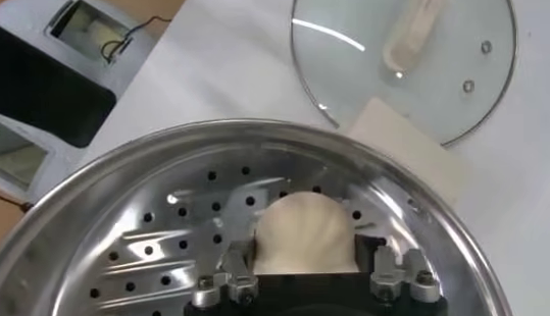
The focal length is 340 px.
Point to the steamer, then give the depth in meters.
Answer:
(173,147), 0.218 meters

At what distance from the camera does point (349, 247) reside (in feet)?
0.739

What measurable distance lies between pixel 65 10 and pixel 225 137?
96.7cm

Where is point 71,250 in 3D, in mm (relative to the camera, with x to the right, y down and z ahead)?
(-134, 61, 227)

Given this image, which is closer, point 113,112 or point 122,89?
point 113,112

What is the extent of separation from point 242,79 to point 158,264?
0.241m

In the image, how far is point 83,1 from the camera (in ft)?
3.116

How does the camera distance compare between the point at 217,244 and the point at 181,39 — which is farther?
the point at 181,39

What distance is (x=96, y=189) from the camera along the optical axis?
0.700 feet

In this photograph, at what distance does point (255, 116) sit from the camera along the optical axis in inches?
15.89

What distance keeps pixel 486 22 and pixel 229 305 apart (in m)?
0.462

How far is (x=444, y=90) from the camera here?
406 mm

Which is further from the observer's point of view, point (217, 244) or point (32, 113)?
point (32, 113)

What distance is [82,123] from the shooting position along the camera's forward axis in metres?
0.861

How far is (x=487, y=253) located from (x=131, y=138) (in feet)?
1.476

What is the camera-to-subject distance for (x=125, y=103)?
1.340 feet

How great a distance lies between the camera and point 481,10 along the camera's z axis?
417 millimetres

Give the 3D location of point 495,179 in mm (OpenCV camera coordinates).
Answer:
(274, 27, 398)
